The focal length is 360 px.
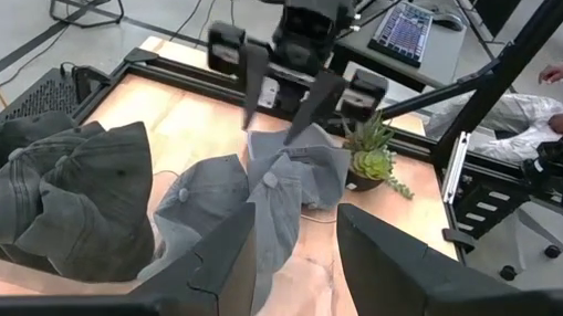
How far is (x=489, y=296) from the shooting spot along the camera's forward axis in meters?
0.047

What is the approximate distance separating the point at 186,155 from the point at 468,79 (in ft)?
1.821

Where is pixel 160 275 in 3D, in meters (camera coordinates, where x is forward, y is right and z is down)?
(0.064, -0.022, 0.021)

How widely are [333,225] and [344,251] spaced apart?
0.545 meters

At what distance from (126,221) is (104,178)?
5.9 cm

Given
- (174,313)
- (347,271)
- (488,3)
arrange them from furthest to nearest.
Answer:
(488,3), (347,271), (174,313)

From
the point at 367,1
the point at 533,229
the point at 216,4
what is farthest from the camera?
the point at 216,4

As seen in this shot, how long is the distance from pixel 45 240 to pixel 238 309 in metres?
0.346

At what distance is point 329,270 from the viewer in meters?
0.566

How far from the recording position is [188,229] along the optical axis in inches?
15.39

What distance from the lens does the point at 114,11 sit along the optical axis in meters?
2.564

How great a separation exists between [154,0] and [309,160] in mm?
2759

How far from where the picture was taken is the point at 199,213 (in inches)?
16.16

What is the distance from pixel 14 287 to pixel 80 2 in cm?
256.4

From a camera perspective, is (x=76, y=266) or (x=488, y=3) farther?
(x=488, y=3)

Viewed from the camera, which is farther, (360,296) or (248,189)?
(248,189)

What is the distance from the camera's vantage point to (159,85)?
775 mm

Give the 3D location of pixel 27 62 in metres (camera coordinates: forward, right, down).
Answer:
(1.959, -1.473, -0.554)

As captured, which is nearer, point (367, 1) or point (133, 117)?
point (133, 117)

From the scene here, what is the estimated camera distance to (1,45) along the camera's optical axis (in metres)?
2.007

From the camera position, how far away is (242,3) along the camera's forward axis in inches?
123.69

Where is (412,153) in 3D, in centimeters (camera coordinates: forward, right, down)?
(82.8, 29.3, -1.2)

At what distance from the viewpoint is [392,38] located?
1.083 metres
